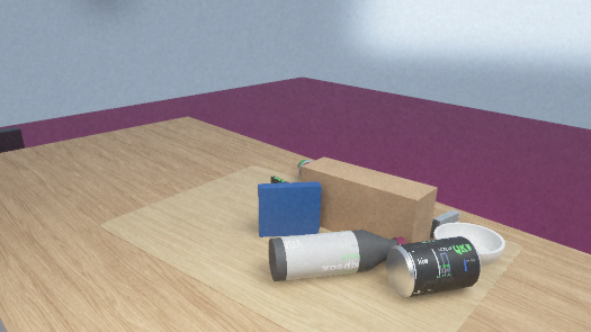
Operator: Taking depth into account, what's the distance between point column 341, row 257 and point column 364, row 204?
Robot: About 13.6 centimeters.
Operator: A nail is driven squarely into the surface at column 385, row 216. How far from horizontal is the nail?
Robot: About 0 deg.
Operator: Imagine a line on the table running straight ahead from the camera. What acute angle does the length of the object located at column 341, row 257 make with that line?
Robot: About 76 deg.
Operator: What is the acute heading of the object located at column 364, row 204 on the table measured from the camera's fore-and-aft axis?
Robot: About 51 deg.
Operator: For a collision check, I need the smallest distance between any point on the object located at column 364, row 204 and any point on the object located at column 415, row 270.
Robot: About 3.9 centimeters.
